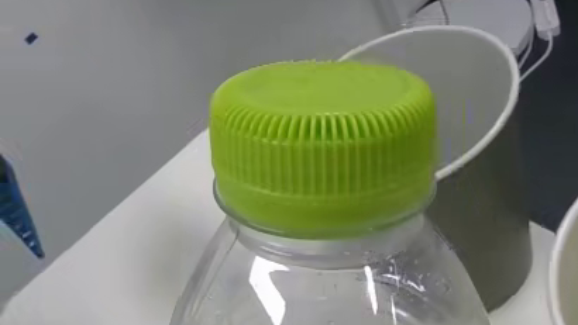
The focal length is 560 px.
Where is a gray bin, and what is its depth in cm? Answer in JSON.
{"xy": [480, 200], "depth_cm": 42.5}
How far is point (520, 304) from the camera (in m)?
0.550
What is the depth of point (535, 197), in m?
1.524
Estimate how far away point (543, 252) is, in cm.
57.8
